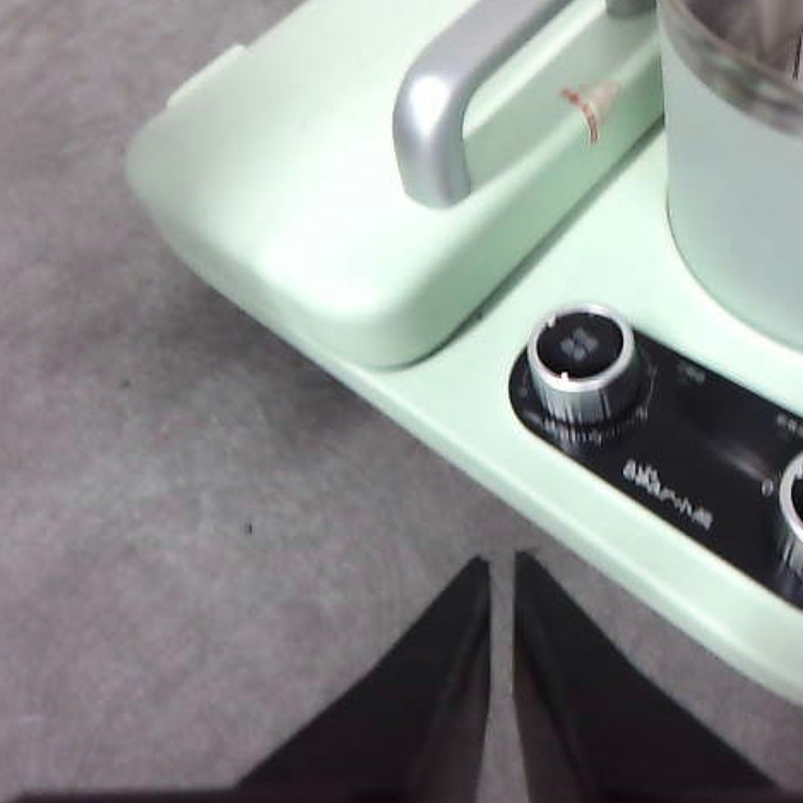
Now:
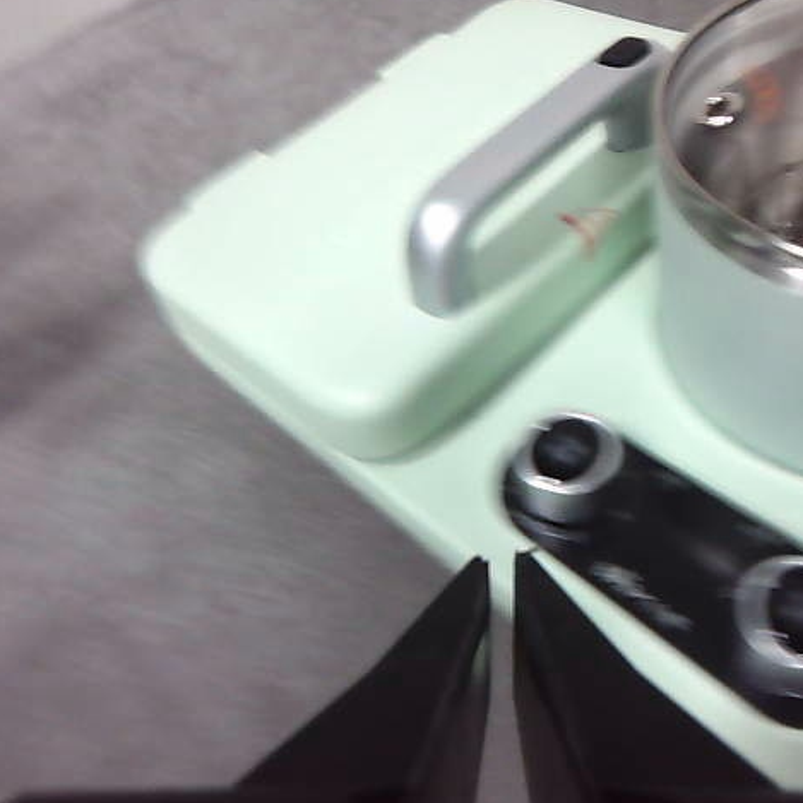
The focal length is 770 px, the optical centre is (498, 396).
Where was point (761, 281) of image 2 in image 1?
[785, 140]
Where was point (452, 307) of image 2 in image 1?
[449, 196]
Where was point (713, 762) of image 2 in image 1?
on the gripper
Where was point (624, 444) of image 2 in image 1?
[637, 336]
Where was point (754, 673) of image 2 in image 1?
[790, 569]
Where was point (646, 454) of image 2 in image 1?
[662, 345]
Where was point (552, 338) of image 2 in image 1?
[559, 228]
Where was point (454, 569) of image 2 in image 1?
[467, 475]
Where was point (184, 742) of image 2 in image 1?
[206, 657]
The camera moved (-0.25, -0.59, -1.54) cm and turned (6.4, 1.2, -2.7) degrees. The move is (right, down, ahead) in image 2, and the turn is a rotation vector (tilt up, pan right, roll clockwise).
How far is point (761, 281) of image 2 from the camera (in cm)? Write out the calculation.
Match in image 1: (785, 140)
Lens distortion: small
Without the rotation = (785, 140) rotated by (-6.4, -1.2, 2.7) degrees = (768, 247)
Disparity in y = 247 - 281 = -34 px
Pixels from centre = 247 - 396 = -149 px
Depth = (focal length * move down - pixels from centre * move ahead) / disparity = (770 * (-0.59) - (-149) * (-1.54)) / (-34) = (-454.3 - 229.46) / (-34) = -683.76 / (-34) = 20.1 cm
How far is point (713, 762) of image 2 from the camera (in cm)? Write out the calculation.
Match in image 1: it moves with the camera, so can't triangulate
Estimated depth ≈ 6.9 cm
